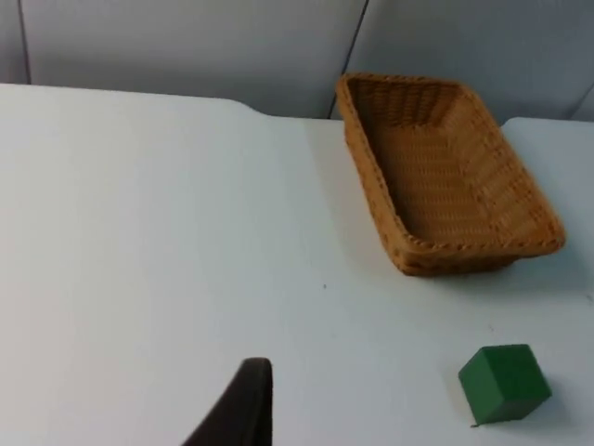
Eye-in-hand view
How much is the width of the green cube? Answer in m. The green cube: about 0.068 m.
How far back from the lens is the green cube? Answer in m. Estimated at 0.483 m.
